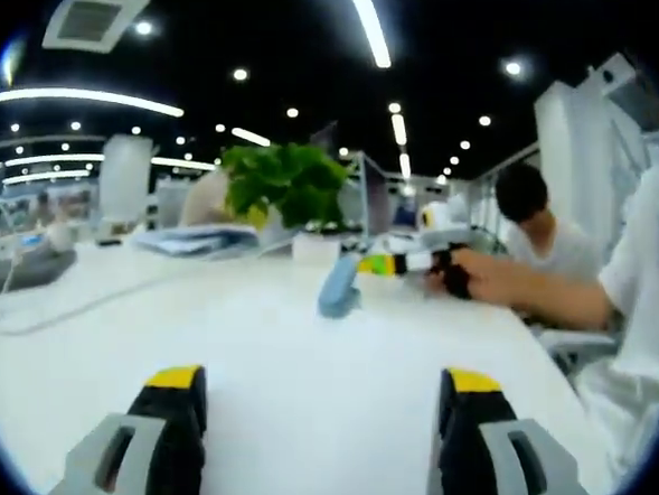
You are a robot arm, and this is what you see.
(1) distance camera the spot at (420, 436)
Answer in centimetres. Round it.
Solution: 9
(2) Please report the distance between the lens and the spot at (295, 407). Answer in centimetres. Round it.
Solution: 11
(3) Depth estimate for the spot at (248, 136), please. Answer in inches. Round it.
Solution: 186
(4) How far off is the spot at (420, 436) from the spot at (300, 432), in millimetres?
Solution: 62
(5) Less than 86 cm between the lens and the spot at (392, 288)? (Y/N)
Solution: Y
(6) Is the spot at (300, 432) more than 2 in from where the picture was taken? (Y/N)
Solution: Y
